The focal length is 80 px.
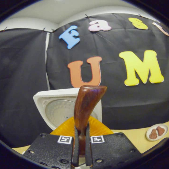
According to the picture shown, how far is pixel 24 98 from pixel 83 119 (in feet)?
2.457

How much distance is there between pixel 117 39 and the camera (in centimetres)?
53.5

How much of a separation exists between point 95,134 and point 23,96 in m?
0.772

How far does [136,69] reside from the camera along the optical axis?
49.3cm

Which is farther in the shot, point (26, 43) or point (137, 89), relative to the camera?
point (26, 43)

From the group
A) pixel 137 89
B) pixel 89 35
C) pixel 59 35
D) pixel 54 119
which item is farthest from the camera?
pixel 59 35

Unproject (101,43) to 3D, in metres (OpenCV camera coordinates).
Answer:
(0.165, -0.434, 0.604)

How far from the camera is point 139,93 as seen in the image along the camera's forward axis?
1.549ft

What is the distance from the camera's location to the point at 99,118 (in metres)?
0.208

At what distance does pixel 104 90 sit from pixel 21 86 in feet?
2.614

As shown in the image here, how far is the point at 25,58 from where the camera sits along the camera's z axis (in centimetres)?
56.9

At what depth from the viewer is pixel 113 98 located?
0.559m

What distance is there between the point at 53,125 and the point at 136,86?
1.995 ft

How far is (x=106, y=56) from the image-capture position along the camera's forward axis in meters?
0.594

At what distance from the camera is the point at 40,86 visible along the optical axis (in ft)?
2.216

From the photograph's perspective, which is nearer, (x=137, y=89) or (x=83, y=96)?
(x=83, y=96)

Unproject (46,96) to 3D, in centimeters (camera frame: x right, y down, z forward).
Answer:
(-11.5, 4.1, 20.5)

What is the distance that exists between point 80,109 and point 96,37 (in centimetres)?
79.8

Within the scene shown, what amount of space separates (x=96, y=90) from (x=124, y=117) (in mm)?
612

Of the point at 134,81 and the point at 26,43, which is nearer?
the point at 134,81

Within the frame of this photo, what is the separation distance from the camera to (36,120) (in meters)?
0.558

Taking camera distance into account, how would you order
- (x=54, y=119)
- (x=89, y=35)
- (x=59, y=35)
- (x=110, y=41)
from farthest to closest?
(x=59, y=35), (x=89, y=35), (x=110, y=41), (x=54, y=119)

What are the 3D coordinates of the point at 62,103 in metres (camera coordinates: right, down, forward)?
(-0.067, 0.065, 0.217)
